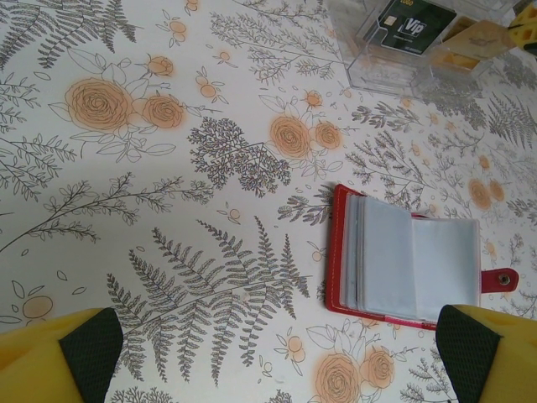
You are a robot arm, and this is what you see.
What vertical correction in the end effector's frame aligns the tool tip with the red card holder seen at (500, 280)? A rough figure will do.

down by 13 cm

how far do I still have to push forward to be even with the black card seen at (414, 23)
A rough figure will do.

31 cm

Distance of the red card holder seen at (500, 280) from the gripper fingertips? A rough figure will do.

30 cm

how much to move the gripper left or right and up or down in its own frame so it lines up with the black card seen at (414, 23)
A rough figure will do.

right by 14 cm; up by 9 cm

